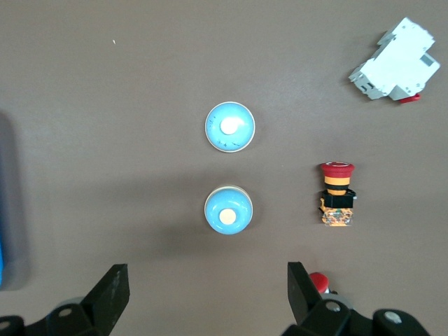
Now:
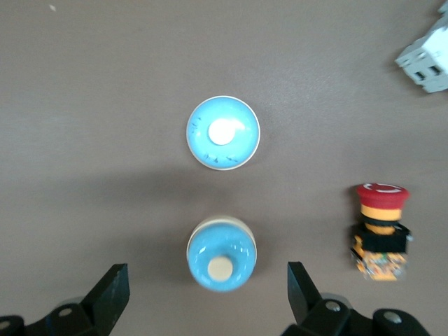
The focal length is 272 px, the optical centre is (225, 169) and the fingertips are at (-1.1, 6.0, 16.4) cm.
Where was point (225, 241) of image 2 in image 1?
[231, 200]
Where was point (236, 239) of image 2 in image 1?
[239, 199]
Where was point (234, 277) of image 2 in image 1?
[236, 224]
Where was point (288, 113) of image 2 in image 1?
[275, 113]
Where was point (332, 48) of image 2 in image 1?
[305, 68]
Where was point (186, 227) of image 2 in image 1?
[203, 193]
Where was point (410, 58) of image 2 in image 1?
[356, 76]
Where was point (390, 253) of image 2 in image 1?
[342, 208]
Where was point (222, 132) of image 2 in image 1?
[230, 126]
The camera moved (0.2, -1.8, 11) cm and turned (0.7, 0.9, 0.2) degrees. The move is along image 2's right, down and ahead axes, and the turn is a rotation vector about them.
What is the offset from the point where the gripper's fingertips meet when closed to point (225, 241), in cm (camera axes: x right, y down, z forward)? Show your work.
In image 1: (231, 200)
Lens distortion: small
Without the rotation = (231, 200) rotated by (-0.7, -0.9, -0.2) degrees = (227, 203)
Disparity in y = 203 - 241 = -38 px
Pixels from centre = 203 - 169 = 34 px
Depth = (focal length * move down - pixels from centre * move ahead) / disparity = (272 * (-1.8) - 34 * 11) / (-38) = (-489.6 - 374) / (-38) = -863.6 / (-38) = 22.7 cm
Right of the camera = (x - centre x) * depth / focal length = (225 - 225) * 22.7 / 272 = 0.0 cm
Down from the camera = (y - centre y) * depth / focal length = (241 - 169) * 22.7 / 272 = 6.0 cm
From the fingertips = (right, down, depth) - fingertips = (0.0, 6.0, 22.7) - (-1.1, 6.0, 16.4) = (1.1, 0.0, 6.3) cm
Between the fingers? no
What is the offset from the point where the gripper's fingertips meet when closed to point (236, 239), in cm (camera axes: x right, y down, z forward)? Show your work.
In image 1: (239, 199)
Lens distortion: small
Without the rotation = (239, 199) rotated by (-0.7, -0.9, -0.2) degrees = (235, 202)
Disparity in y = 202 - 239 = -37 px
Pixels from centre = 202 - 169 = 33 px
Depth = (focal length * move down - pixels from centre * move ahead) / disparity = (272 * (-1.8) - 33 * 11) / (-37) = (-489.6 - 363) / (-37) = -852.6 / (-37) = 23.0 cm
Right of the camera = (x - centre x) * depth / focal length = (236 - 225) * 23.0 / 272 = 0.9 cm
Down from the camera = (y - centre y) * depth / focal length = (239 - 169) * 23.0 / 272 = 5.9 cm
From the fingertips = (right, down, depth) - fingertips = (0.9, 5.9, 23.0) - (-1.1, 6.0, 16.4) = (2.0, -0.1, 6.6) cm
Between the fingers? no
